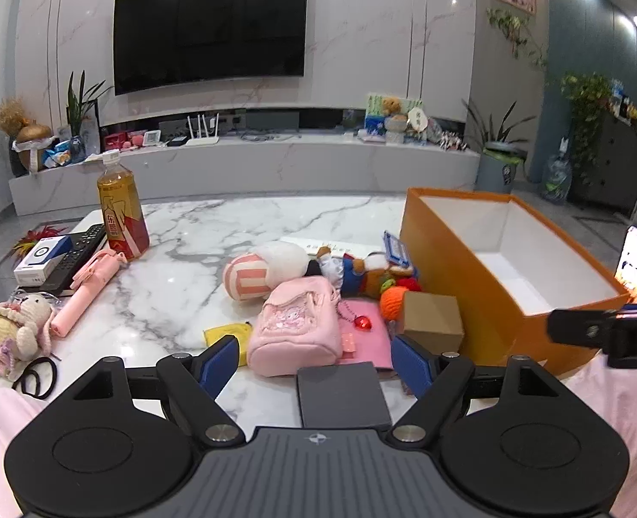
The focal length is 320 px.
Say how much deeper the pink card at pixel (367, 338) sits than the dark flat case at pixel (341, 393). Answer in centimeters.
It's 7.4 centimetres farther away.
How far into the scene is the small white box at pixel (42, 261), counting from the camera (centimeters)?
37.8 centimetres, roughly.
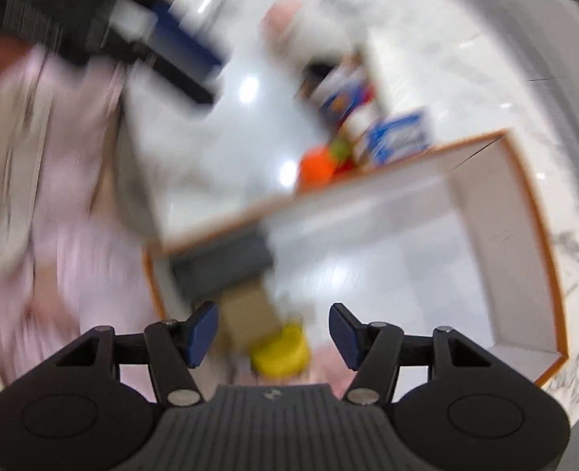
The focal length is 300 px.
Say how much deeper the orange crochet fruit at pixel (318, 165) sits than the brown box at pixel (246, 317). Answer in centimeters.
It's 4.3 centimetres farther away.
How far into the scene is the dark grey case at pixel (223, 264), counting from the camera (centimeters)?
22.0 centimetres, roughly.
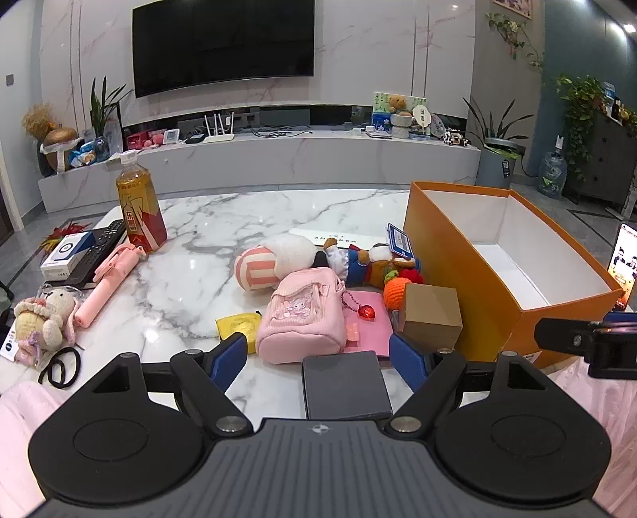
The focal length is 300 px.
Say how much deeper the tea bottle at pixel (139, 211) sits than the pink selfie stick at pixel (108, 285). Answer in centimeters.
It's 6.0 centimetres farther away.
How far into the scene is the crocheted orange toy at pixel (394, 293), counting from the camera (centimeters)?
33.9 centimetres, roughly.
